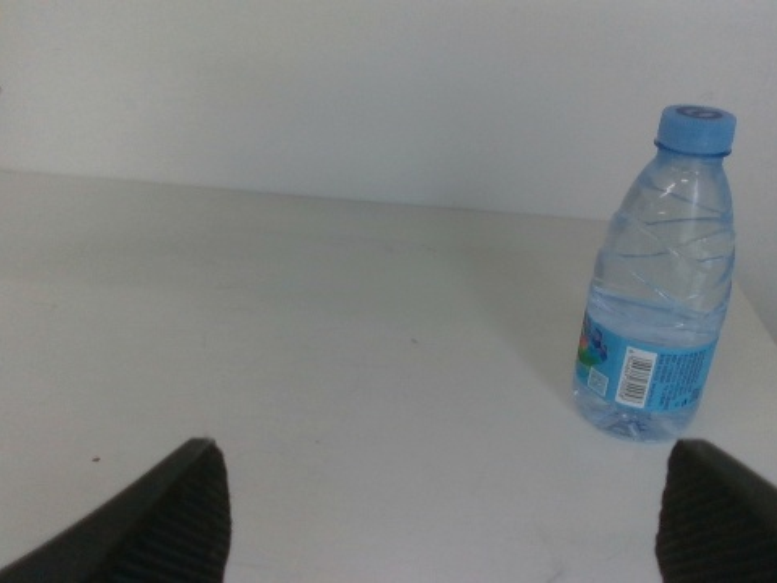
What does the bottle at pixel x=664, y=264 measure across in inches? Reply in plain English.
It measures about 2.5 inches.
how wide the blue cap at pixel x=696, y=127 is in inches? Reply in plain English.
Maybe 1.2 inches.
